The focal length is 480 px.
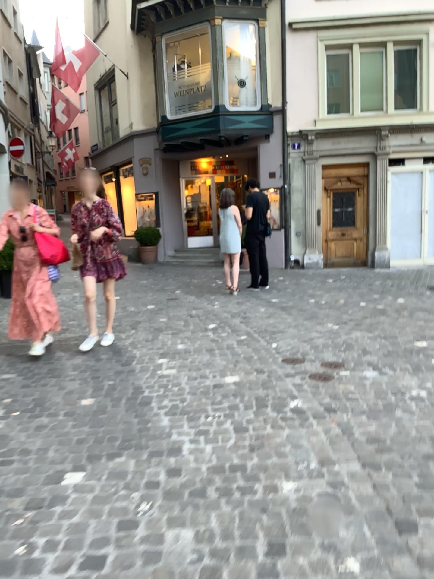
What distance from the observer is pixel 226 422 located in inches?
118

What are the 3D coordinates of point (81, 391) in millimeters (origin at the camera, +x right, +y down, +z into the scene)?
(-993, 797, 3574)

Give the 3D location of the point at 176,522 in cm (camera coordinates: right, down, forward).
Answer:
(-16, 99, 200)

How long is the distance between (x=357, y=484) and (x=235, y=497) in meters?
0.58

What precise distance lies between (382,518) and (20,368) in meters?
3.13

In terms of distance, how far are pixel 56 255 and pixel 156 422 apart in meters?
2.30

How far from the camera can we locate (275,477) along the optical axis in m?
2.35

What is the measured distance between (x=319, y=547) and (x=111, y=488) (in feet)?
3.26

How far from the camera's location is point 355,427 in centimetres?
286

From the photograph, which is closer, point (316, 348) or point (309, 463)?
point (309, 463)

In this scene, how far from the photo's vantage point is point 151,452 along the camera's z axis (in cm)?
264

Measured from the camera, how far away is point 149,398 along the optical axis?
3432mm

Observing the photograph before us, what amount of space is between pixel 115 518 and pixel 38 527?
0.31 meters

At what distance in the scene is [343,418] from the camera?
9.80 feet

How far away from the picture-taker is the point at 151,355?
176 inches

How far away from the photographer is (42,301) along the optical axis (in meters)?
4.53

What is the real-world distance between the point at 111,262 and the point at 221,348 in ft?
4.52

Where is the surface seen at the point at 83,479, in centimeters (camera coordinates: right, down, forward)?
(-65, 96, 237)

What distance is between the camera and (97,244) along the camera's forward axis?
4773 mm
